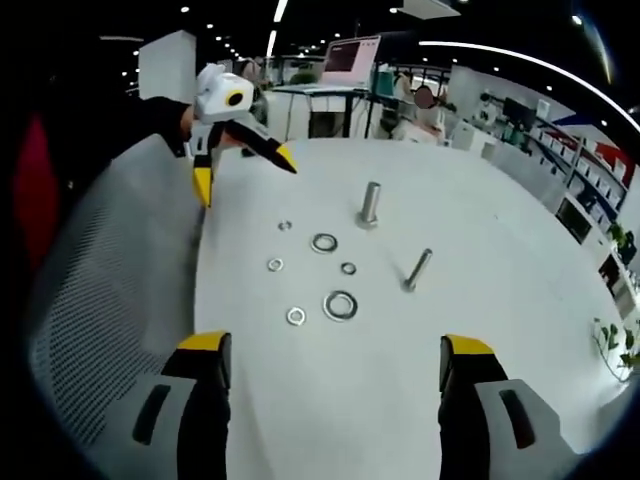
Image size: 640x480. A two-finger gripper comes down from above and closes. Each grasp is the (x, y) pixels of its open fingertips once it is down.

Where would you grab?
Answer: [[352, 201], [387, 207]]

